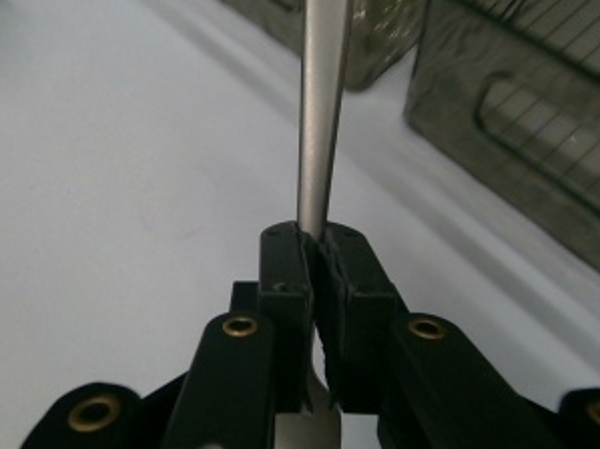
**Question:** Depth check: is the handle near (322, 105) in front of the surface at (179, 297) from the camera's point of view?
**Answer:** Yes

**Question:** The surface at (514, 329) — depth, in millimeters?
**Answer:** 171 mm

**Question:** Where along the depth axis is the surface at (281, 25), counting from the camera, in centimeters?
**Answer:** 21.8 cm

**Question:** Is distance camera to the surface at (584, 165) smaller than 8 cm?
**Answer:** No

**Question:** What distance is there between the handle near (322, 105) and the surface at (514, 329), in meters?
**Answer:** 0.132 m

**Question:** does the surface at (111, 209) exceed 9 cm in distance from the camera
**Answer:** Yes

